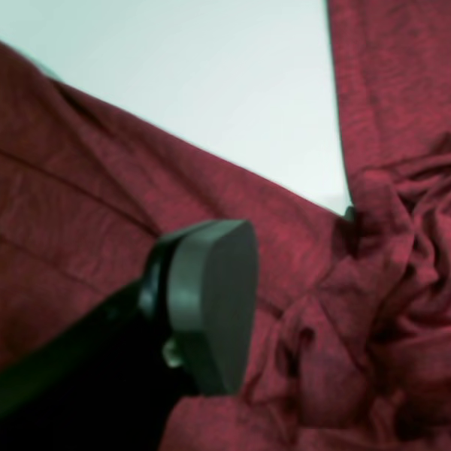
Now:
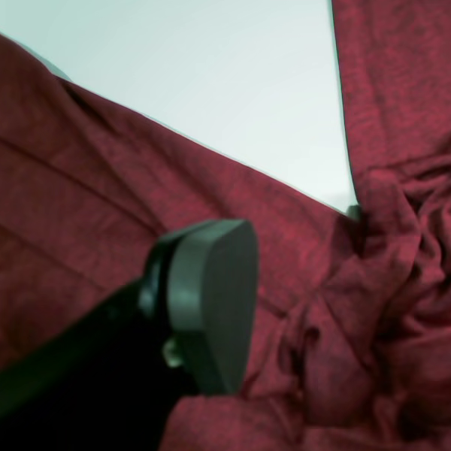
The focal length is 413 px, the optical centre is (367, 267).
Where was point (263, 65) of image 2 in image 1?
[257, 68]
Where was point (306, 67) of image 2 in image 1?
[300, 69]
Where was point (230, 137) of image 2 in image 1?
[225, 139]
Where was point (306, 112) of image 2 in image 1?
[301, 114]
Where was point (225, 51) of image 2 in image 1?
[220, 54]
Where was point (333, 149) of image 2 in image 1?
[328, 151]
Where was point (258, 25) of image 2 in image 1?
[252, 28]
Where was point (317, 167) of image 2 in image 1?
[312, 169]
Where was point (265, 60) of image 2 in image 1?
[260, 62]
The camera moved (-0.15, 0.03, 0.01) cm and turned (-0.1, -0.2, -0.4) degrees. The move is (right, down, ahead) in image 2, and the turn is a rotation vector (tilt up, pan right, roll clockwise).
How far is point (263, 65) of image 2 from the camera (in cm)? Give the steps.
Same point in image 1: (257, 68)
Lens distortion: small
Corrected for the turn = (257, 68) rotated by (0.1, 0.2, 0.4) degrees = (260, 67)
Shift in x = 260 − 263 = -3 px, too small to triangulate
Estimated depth ≈ 20.9 cm
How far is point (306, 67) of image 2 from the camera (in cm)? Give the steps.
Same point in image 1: (300, 69)
Lens distortion: small
Corrected for the turn = (300, 69) rotated by (0.1, 0.2, 0.4) degrees = (303, 68)
Shift in x = 303 − 306 = -3 px, too small to triangulate
Estimated depth ≈ 20.5 cm
